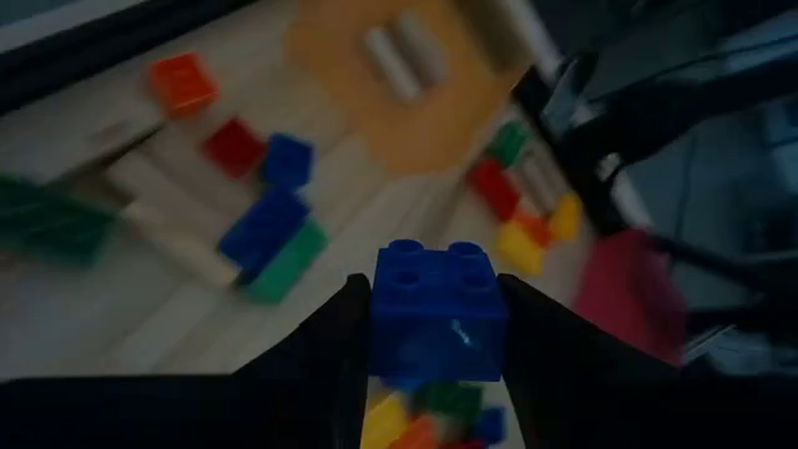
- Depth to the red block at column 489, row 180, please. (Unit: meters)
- About 0.455m.
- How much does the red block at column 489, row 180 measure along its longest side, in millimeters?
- Roughly 70mm at its longest.
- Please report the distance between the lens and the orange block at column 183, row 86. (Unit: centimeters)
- I'd estimate 26.3cm.
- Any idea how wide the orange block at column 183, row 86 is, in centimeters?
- 3.5cm, roughly.
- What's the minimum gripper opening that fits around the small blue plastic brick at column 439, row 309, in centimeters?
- Around 3.0cm, I'd say.
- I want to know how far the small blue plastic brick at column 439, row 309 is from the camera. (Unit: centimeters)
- Its depth is about 8.8cm.
